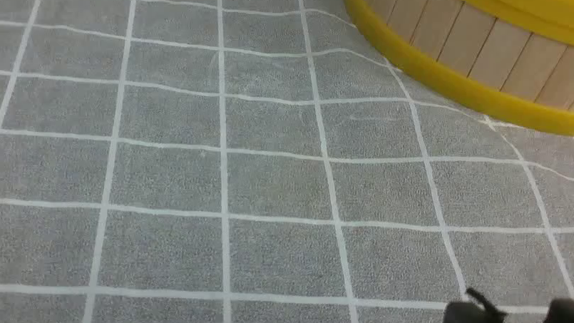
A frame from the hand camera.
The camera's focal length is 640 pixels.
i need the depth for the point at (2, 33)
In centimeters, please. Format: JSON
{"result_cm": 31.8}
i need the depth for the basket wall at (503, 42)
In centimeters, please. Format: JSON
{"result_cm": 32.9}
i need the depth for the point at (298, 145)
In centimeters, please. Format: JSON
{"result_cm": 30.2}
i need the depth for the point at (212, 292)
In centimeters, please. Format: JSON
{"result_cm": 23.4}
